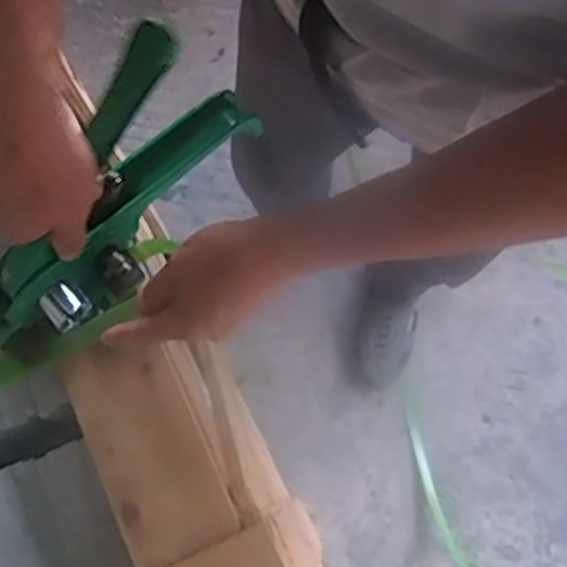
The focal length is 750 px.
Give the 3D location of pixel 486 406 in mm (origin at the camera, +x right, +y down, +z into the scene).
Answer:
(365, 220, 1360)

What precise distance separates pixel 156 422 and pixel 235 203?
2.848ft

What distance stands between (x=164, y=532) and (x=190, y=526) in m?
0.019

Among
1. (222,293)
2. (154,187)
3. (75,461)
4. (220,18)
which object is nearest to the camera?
(222,293)

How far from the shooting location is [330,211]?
17.38 inches

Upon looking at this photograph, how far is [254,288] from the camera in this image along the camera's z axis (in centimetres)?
45.6

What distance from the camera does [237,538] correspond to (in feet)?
1.694

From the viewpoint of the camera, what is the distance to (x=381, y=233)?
433 millimetres

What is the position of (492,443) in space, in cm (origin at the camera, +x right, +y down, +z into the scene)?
(37.2, 28.5, 134.5)

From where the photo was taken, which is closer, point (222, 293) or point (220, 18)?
point (222, 293)

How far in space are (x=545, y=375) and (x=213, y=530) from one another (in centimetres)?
99.6

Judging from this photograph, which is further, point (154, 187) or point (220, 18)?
point (220, 18)

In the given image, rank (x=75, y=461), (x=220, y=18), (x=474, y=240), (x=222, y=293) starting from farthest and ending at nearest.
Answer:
(x=220, y=18), (x=75, y=461), (x=222, y=293), (x=474, y=240)

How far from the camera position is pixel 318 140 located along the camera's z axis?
0.899 metres

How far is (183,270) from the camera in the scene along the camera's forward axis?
46.5 centimetres

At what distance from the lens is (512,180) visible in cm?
40.1

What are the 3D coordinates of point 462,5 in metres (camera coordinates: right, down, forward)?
(0.085, -0.133, 0.356)

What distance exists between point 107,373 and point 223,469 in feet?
0.367

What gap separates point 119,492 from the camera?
0.533 meters

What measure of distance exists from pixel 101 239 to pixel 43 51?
6.26 inches

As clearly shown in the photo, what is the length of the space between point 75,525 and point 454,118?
1.418 ft

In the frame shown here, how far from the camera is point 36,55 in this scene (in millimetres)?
408

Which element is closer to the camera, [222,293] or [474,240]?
[474,240]
